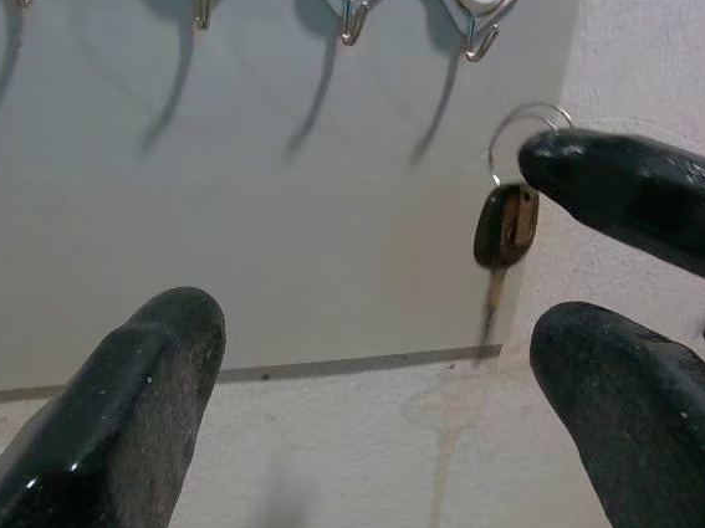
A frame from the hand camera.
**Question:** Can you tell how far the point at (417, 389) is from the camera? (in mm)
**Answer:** About 302 millimetres from the camera.

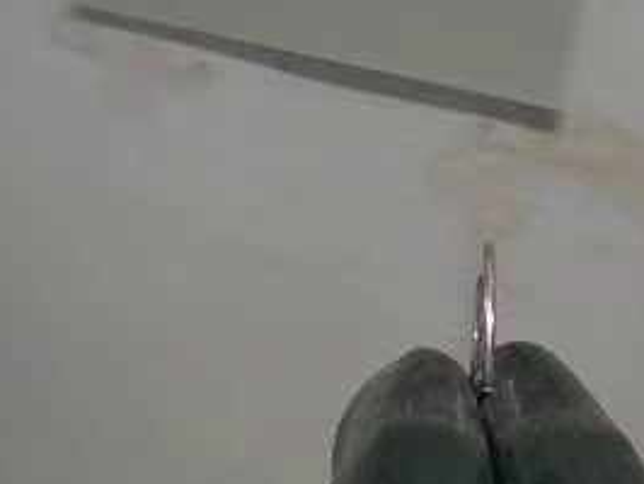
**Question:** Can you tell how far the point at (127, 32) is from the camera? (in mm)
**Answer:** About 546 millimetres from the camera.

